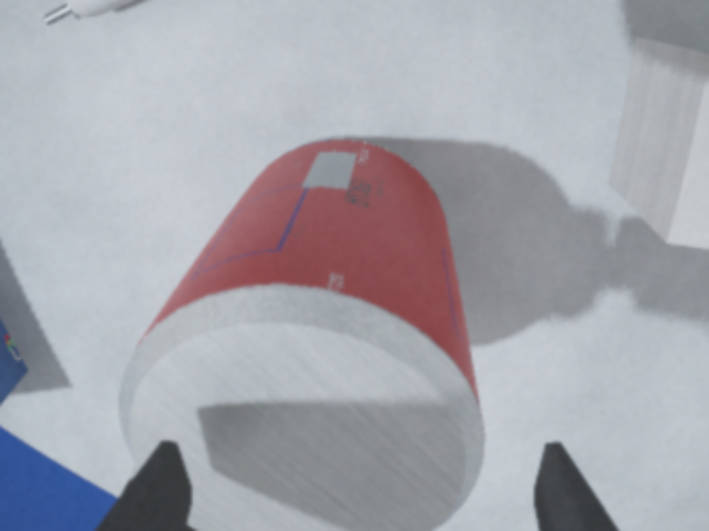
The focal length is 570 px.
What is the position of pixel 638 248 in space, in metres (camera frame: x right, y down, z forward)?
(0.105, -0.008, 0.195)

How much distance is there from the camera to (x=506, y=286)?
20.6 cm

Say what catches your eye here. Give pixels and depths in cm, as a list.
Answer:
- can (316, 364): 9.3 cm

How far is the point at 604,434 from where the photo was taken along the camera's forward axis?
235 mm

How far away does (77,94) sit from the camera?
0.184 m

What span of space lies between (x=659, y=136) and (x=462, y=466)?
11.0 centimetres

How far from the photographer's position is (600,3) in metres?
0.159

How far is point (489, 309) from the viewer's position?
211 millimetres

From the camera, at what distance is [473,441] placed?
3.93 inches

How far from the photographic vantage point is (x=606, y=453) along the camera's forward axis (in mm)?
240

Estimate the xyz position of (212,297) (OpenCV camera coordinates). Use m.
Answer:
(-0.023, 0.005, 0.093)

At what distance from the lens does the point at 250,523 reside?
112 millimetres
